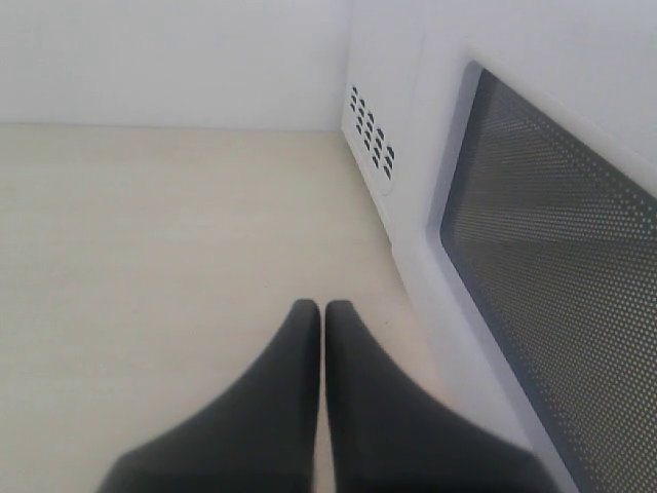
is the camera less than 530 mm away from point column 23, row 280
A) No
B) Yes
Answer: B) Yes
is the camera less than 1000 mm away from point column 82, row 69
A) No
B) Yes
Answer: B) Yes
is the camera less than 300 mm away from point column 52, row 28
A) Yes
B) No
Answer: B) No
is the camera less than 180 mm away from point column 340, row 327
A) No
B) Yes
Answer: B) Yes
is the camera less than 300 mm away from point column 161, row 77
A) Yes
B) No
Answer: B) No
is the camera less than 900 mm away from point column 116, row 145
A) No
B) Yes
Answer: B) Yes
